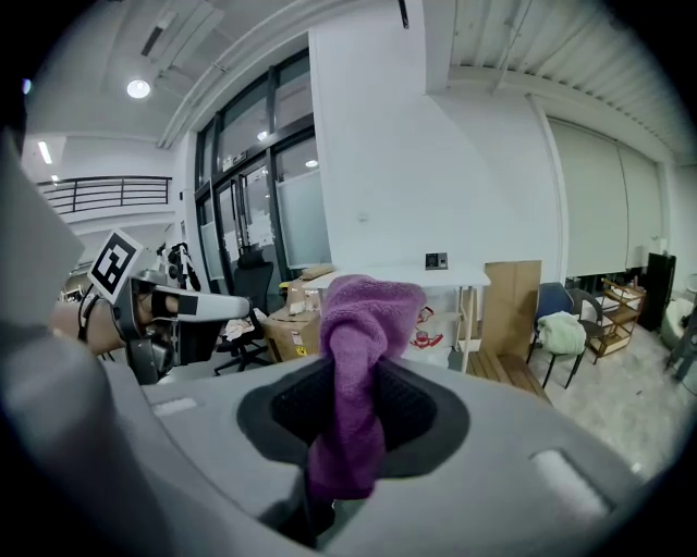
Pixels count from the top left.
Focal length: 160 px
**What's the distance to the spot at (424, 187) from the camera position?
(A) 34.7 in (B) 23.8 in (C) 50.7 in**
(C) 50.7 in

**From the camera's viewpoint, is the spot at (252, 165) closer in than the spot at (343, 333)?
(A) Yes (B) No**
(B) No

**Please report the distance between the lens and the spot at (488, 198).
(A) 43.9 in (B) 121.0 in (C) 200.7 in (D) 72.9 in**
(A) 43.9 in

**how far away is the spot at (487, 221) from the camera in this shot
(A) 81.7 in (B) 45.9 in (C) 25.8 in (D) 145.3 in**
(B) 45.9 in

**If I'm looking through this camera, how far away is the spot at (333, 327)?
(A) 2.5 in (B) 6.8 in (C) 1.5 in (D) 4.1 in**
(D) 4.1 in

